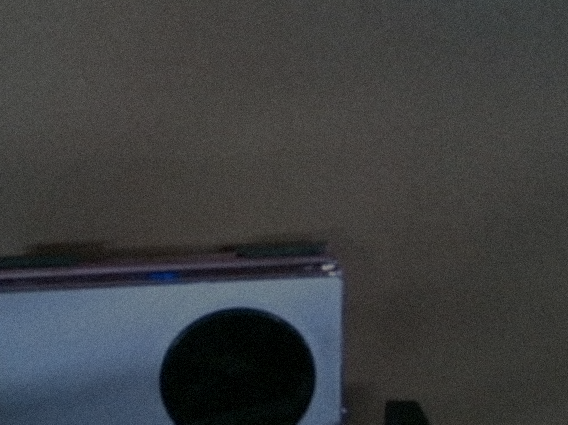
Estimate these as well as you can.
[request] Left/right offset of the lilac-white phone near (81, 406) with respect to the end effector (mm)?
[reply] left by 21 millimeters
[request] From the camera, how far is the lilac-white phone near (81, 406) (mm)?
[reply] 137 millimeters
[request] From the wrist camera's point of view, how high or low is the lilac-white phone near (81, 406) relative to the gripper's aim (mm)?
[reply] up by 14 millimeters
